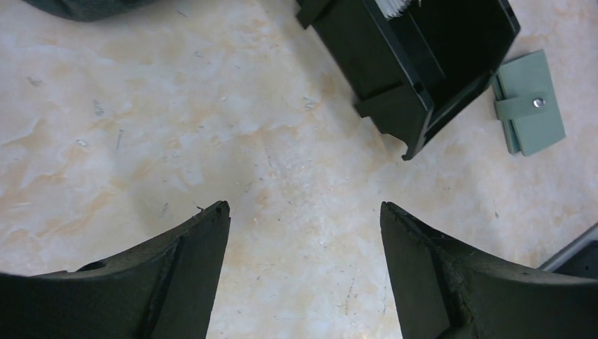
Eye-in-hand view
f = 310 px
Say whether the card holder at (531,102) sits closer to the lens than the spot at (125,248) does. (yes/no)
no
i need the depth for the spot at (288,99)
Around 25.4 centimetres.
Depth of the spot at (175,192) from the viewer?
The camera is 22.2 centimetres from the spot at (175,192).
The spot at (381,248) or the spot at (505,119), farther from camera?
The spot at (505,119) is farther.
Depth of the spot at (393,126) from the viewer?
The depth is 25.4 centimetres.
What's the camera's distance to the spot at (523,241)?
Around 35.0 centimetres.
